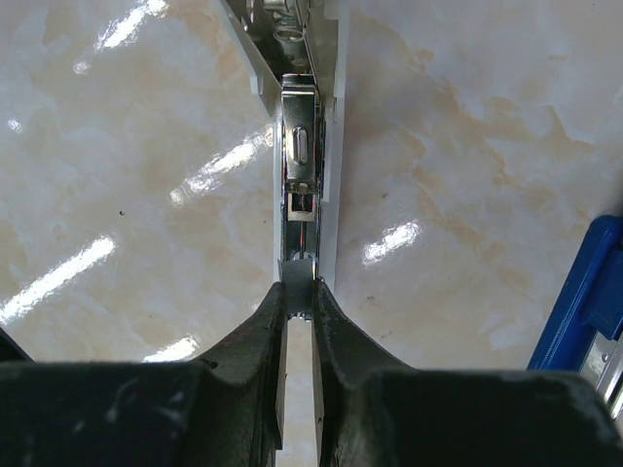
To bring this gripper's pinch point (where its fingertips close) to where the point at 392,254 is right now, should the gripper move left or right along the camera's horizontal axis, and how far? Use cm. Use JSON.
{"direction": "right", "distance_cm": 4.3}

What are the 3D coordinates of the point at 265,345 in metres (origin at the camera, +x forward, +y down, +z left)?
(0.084, 0.024, 0.010)

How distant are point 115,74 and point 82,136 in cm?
3.4

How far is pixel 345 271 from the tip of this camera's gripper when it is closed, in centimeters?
4.7

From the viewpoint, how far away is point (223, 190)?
0.595ft

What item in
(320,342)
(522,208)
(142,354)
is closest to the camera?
(320,342)

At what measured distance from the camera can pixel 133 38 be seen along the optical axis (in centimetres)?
16.1

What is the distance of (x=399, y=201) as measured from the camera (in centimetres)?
17.7

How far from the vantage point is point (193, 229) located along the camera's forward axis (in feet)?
0.622

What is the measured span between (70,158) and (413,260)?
0.173m

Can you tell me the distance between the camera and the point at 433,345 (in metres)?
0.202

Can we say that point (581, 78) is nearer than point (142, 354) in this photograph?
Yes

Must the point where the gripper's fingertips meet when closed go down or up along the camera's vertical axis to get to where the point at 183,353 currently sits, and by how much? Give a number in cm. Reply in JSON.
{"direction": "down", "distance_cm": 4.7}

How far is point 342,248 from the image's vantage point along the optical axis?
18.7 cm

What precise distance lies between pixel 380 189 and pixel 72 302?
0.178 meters

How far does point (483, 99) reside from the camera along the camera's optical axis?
15.9 cm

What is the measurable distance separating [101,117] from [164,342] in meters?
0.123

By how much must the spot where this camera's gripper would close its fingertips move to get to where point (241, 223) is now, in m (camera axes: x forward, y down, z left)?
(0.037, -0.027, 0.030)

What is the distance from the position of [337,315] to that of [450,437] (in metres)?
0.075

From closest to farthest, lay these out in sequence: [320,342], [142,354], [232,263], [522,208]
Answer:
[320,342] < [522,208] < [232,263] < [142,354]

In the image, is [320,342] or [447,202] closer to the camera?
[320,342]

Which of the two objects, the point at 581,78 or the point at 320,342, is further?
the point at 581,78

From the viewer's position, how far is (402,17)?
0.493ft

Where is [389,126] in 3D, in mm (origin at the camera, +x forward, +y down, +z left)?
(165, -48, -34)

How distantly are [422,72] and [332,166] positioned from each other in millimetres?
54

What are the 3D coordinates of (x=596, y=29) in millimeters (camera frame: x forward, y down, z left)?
(147, -81, -111)

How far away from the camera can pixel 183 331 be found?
21.2 centimetres
